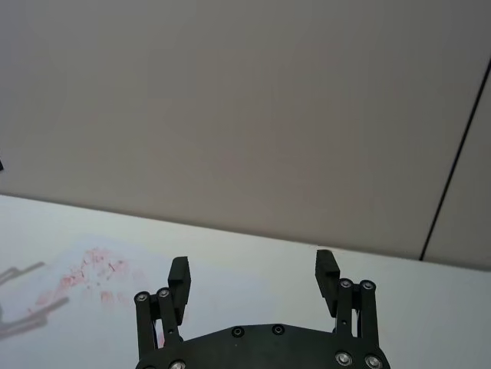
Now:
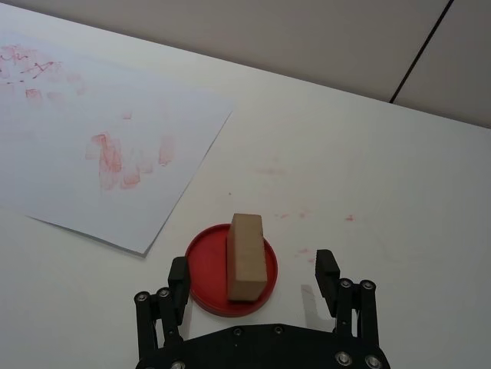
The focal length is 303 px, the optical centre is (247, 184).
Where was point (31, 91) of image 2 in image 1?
[105, 293]
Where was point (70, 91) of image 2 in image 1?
[135, 289]
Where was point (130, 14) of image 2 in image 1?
[182, 209]
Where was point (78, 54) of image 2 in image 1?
[141, 251]
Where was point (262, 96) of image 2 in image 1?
[298, 276]
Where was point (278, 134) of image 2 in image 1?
[317, 319]
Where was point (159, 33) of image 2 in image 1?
[204, 221]
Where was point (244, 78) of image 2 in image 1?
[279, 258]
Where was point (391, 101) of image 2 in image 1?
[421, 258]
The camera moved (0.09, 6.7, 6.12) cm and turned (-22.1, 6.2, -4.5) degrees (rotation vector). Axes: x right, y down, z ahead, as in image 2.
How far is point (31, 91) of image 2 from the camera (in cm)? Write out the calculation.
In image 1: (105, 293)
Lens distortion: small
With the camera's turn undone = (105, 293) rotated by (22.1, -6.2, 4.5) degrees = (68, 162)
Parallax in y = 162 − 91 = 71 px
Pixels from centre = 162 − 184 = -22 px
Depth = (focal length × move down − pixels from centre × move ahead) ÷ parallax = (303 × 6.7 − (-22) × 6.12) ÷ 71 = (2030.1 − (-134.64)) ÷ 71 = 2164.74 ÷ 71 = 30.5 cm
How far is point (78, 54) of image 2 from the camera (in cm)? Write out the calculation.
In image 1: (141, 251)
Lens distortion: small
With the camera's turn undone = (141, 251) rotated by (22.1, -6.2, 4.5) degrees = (102, 123)
Parallax in y = 123 − 54 = 69 px
Pixels from centre = 123 − 184 = -61 px
Depth = (focal length × move down − pixels from centre × move ahead) ÷ parallax = (303 × 6.7 − (-61) × 6.12) ÷ 69 = (2030.1 − (-373.32)) ÷ 69 = 2403.42 ÷ 69 = 34.8 cm
